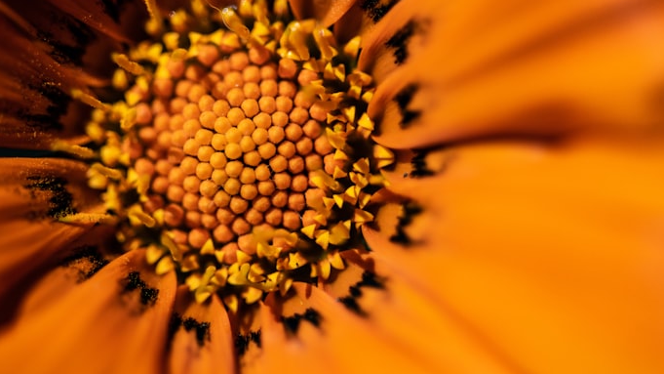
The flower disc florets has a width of 16 millimeters.
